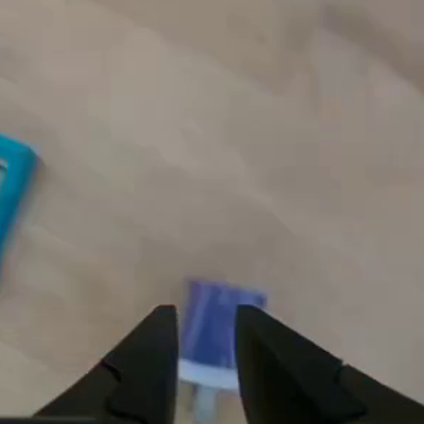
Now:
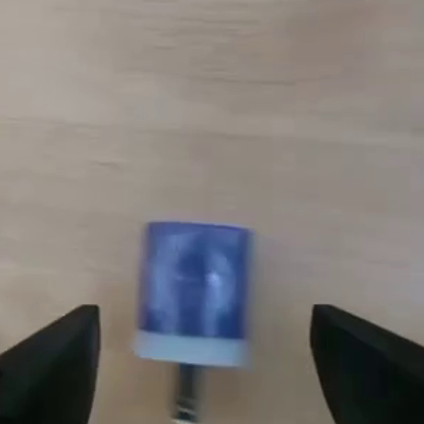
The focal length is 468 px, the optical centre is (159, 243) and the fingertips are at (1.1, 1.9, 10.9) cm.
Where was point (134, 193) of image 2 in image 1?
[190, 236]
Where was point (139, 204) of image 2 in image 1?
[189, 246]
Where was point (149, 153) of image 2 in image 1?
[211, 209]
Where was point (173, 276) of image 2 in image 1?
[205, 319]
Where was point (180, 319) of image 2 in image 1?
[203, 350]
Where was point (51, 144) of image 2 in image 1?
[145, 173]
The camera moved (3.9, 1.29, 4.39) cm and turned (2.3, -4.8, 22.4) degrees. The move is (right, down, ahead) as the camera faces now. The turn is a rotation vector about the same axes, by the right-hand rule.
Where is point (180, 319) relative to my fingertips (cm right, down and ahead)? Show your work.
In image 1: (203, 350)
Lens distortion: small
Without the rotation = (203, 350) rotated by (-2.3, 4.8, -22.4) degrees = (285, 338)
Shift in x = 285 − 180 = 105 px
Pixels from centre = 285 − 159 = 126 px
Depth = (focal length × move right − pixels from centre × move ahead) ÷ shift = (468 × 3.9 − 126 × 4.39) ÷ 105 = (1825.2 − 553.14) ÷ 105 = 1272.06 ÷ 105 = 12.1 cm
Right of the camera = (x − centre x) × depth ÷ focal length = (180 − 159) × 12.1 ÷ 468 = 0.5 cm
Down from the camera = (y − centre y) × depth ÷ focal length = (319 − 243) × 12.1 ÷ 468 = 2.0 cm
From the fingertips = (right, down, depth) − fingertips = (0.5, 2.0, 12.1) − (1.1, 1.9, 10.9) = (-0.6, 0.1, 1.2) cm
Between the fingers? maybe
